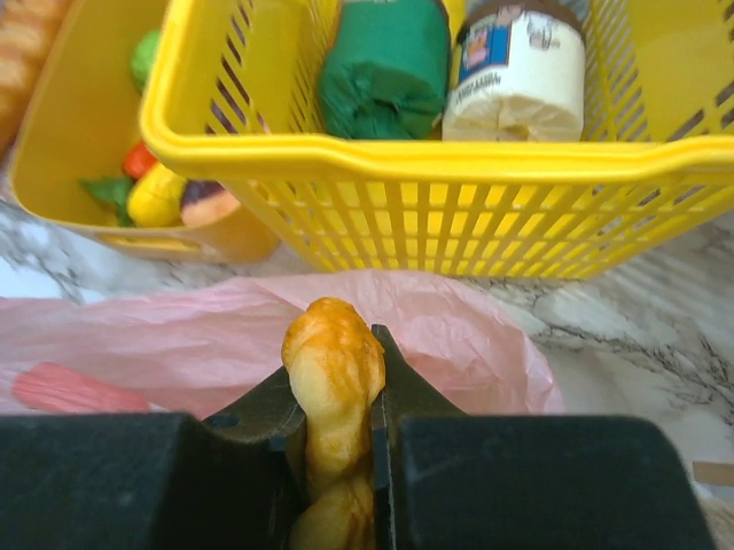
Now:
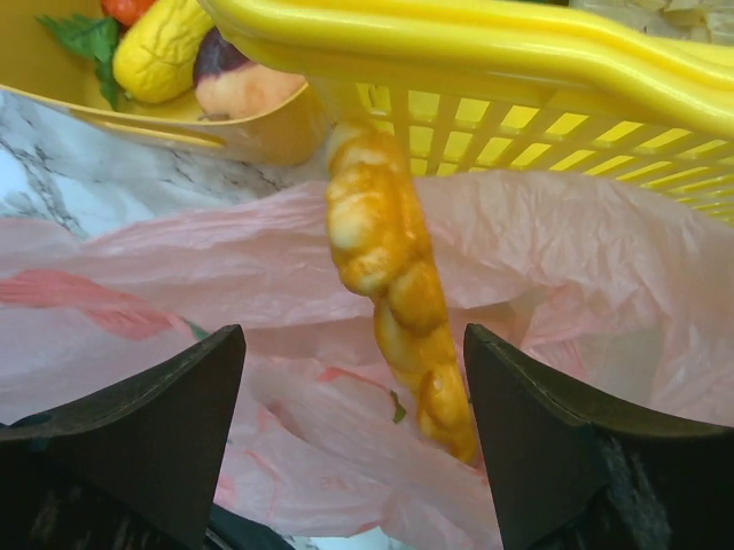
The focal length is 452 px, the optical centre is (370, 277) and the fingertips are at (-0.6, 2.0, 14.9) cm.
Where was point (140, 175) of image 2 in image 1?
[144, 282]
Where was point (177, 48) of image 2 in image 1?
[170, 189]
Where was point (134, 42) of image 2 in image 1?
[141, 188]
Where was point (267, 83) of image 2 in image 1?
[231, 204]
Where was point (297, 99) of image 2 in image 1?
[242, 208]
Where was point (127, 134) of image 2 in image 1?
[133, 250]
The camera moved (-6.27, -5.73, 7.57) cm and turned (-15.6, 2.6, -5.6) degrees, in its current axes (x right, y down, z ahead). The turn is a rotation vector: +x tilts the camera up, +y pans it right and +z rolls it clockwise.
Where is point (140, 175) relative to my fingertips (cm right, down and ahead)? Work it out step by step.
Same point in image 1: (144, 282)
Lens distortion: small
With the camera's turn undone = (144, 282) rotated by (15.6, -2.6, 5.6) degrees = (114, 130)
Shift in y = 130 - 175 = -45 px
Pixels from centre = 130 - 277 = -147 px
Depth = (focal length × move down - pixels from centre × move ahead) / shift = (452 × (-5.73) - (-147) × 7.57) / (-45) = (-2589.96 - (-1112.79)) / (-45) = -1477.17 / (-45) = 32.8 cm
Right of the camera ≈ -16.8 cm
Down from the camera ≈ -7.5 cm
From the fingertips = (right, down, depth) - fingertips = (-16.8, -7.5, 32.8) - (-0.6, 2.0, 14.9) = (-16.2, -9.5, 17.9) cm
Between the fingers? no
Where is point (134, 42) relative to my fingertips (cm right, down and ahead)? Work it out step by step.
Same point in image 1: (141, 188)
Lens distortion: small
With the camera's turn undone = (141, 188) rotated by (15.6, -2.6, 5.6) degrees = (106, 18)
Shift in x = 106 - 134 = -28 px
Pixels from centre = 106 - 370 = -264 px
Depth = (focal length × move right - pixels from centre × move ahead) / shift = (452 × (-6.27) - (-264) × 7.57) / (-28) = (-2834.04 - (-1998.48)) / (-28) = -835.56 / (-28) = 29.8 cm
Right of the camera ≈ -15.8 cm
Down from the camera ≈ -15.7 cm
From the fingertips = (right, down, depth) - fingertips = (-15.8, -15.7, 29.8) - (-0.6, 2.0, 14.9) = (-15.2, -17.7, 14.9) cm
Between the fingers? no
